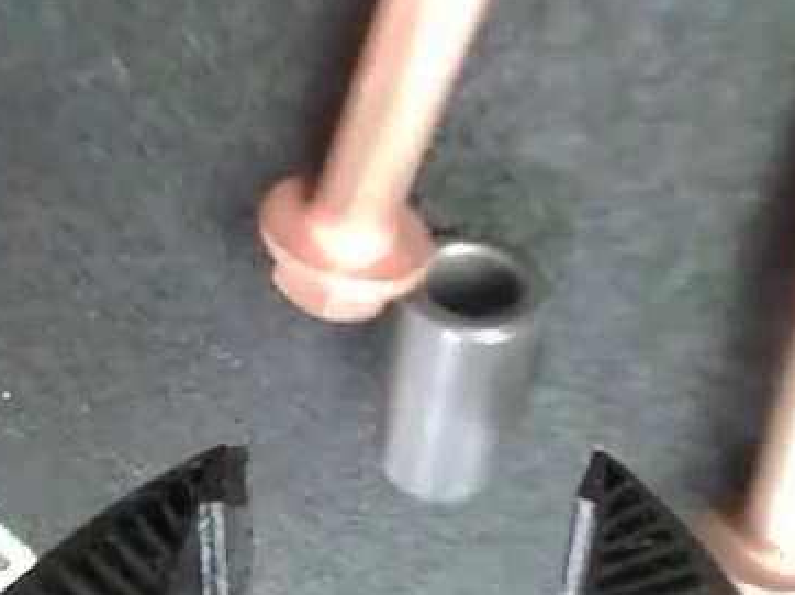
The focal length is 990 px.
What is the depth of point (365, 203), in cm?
12.2
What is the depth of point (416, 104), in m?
0.11
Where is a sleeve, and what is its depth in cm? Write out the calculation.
Position in the image: (457, 372)
Endpoints: (391, 361), (528, 381)
Size in the image = √((528 − 391)² + (381 − 361)²) = 138 px
Physical size ≈ 1.9 cm
Distance = focal length × physical size / size in the image = 990 × 1.9 / 138 = 13.6 cm
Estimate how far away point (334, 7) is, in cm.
11.6
